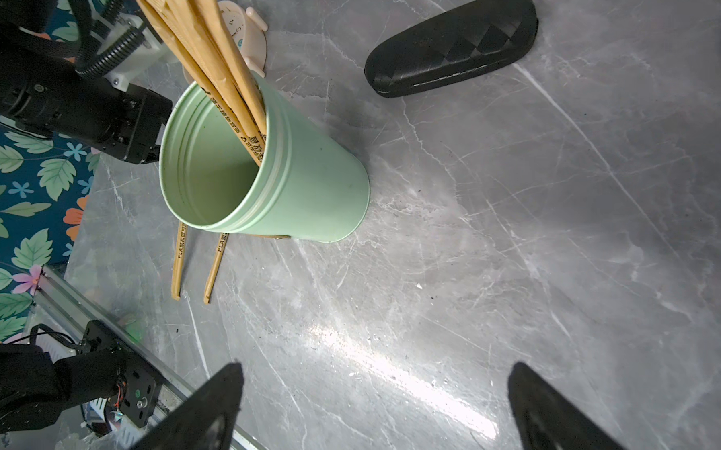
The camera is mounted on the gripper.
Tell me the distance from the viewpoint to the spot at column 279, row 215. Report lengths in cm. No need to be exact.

20

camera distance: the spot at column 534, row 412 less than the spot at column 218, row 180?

Yes.

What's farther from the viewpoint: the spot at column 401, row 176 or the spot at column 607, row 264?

spot at column 401, row 176

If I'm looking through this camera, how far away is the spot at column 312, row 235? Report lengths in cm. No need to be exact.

26

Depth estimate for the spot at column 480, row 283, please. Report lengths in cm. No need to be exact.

25

